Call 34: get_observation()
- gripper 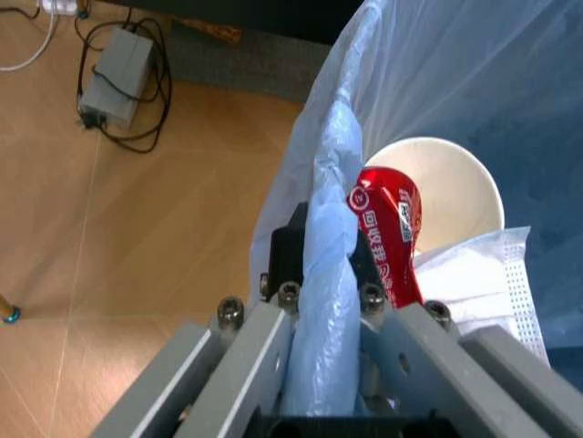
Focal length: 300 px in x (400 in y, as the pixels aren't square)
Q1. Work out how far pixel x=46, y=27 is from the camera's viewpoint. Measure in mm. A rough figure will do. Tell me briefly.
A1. Somewhere near 962 millimeters.

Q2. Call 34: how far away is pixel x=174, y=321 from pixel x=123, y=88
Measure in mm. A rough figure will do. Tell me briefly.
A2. Roughly 562 millimeters.

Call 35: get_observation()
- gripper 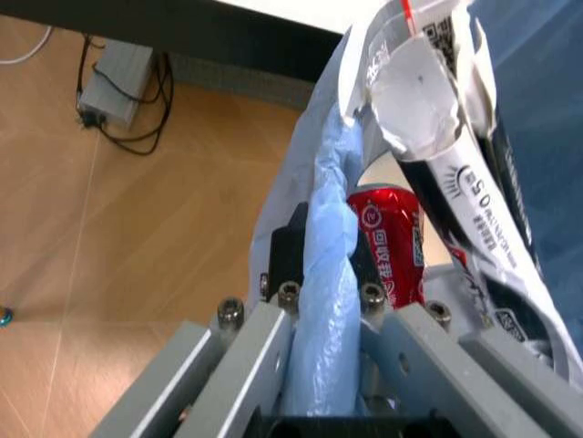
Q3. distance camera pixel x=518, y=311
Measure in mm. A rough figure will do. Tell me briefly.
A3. 120 millimeters from the camera.

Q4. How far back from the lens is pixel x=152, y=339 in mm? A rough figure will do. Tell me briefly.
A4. 767 millimeters.

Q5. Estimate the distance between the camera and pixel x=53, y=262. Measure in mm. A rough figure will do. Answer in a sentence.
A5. Its depth is about 754 millimeters.

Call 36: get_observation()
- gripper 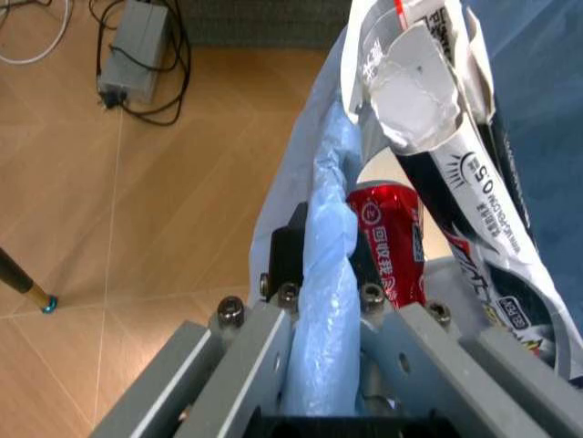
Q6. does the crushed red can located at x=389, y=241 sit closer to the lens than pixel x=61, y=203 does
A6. Yes.

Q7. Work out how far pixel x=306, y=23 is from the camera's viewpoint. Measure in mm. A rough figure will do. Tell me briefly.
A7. Roughly 949 millimeters.

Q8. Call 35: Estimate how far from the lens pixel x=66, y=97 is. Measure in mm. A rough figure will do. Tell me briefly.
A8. Maybe 889 millimeters.

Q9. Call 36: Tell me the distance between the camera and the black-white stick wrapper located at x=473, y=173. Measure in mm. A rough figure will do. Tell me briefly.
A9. 78 millimeters, roughly.

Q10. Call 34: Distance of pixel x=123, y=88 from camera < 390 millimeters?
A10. No.

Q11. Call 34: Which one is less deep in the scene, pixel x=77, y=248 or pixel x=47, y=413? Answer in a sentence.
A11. It looks like pixel x=47, y=413 is nearer.

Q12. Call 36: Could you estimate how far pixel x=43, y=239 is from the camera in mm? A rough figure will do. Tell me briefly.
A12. Around 723 millimeters.

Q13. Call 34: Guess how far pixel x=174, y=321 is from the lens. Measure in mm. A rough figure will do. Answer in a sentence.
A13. It's about 788 millimeters away.

